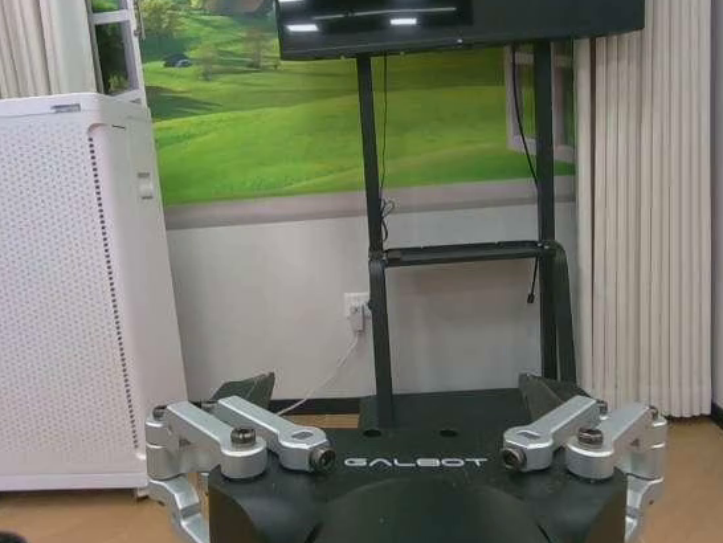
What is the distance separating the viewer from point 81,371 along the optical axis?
1335 millimetres

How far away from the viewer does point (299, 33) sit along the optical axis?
4.524 feet

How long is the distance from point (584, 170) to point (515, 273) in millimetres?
395

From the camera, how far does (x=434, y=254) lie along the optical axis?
1.476 m

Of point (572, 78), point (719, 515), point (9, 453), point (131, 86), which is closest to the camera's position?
point (719, 515)

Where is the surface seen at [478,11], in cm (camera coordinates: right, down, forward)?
(30.8, -68.5, 134.2)

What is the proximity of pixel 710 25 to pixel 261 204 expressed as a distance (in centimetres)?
141.9

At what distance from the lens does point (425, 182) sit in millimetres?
1679

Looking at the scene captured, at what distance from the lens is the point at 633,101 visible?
1438mm

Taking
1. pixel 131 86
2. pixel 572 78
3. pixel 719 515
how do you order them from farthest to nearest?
1. pixel 131 86
2. pixel 572 78
3. pixel 719 515

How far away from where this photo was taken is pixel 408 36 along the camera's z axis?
1.365m

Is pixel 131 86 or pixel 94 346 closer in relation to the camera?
pixel 94 346

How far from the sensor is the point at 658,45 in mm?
1406

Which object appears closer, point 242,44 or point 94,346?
point 94,346

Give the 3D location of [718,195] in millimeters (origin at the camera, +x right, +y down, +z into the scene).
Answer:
(1035, -221, 1468)

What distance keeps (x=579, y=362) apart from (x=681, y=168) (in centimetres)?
64.5

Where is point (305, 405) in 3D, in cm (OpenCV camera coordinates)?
(-20.0, 48.0, 186.1)

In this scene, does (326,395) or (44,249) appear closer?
(44,249)

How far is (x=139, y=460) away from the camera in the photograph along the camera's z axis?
129.5cm

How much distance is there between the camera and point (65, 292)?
1299 millimetres

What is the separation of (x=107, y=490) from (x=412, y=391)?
976 millimetres

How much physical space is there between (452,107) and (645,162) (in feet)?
1.937

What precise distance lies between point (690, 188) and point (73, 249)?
1.669 meters
